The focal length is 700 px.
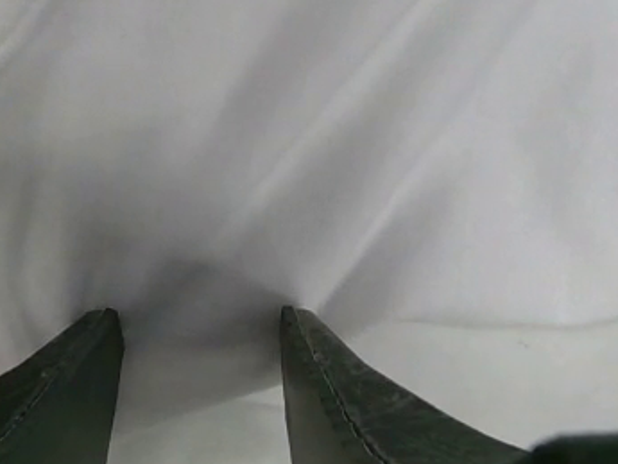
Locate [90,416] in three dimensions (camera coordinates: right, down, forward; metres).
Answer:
(-0.036, 0.030, 0.110)

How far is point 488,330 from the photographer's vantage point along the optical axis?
0.174 metres

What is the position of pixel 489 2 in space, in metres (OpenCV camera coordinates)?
(0.035, -0.044, 0.141)

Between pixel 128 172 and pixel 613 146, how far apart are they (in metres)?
0.106

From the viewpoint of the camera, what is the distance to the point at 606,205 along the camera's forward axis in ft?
0.550

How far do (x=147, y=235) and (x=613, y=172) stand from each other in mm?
104

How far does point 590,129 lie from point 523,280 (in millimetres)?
36

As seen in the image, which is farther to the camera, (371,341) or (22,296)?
(371,341)

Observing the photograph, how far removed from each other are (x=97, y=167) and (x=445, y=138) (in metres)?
0.071

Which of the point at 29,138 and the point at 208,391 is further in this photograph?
the point at 208,391

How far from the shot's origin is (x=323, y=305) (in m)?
0.158

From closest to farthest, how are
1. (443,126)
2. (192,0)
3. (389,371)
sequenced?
(192,0) < (443,126) < (389,371)

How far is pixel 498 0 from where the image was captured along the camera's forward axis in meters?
0.141

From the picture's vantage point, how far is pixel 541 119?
0.508 feet

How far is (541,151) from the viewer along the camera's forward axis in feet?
0.516

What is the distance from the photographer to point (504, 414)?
0.617 feet

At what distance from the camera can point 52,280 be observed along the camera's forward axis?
13.8cm

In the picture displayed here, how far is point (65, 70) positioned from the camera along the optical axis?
0.401 feet

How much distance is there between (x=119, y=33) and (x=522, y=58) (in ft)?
0.268

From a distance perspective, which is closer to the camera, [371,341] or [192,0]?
[192,0]

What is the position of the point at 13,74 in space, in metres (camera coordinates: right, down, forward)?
(-0.052, -0.028, 0.120)

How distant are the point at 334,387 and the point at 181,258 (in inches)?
2.21

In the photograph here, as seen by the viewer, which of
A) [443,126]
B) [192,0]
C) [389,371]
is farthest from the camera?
[389,371]
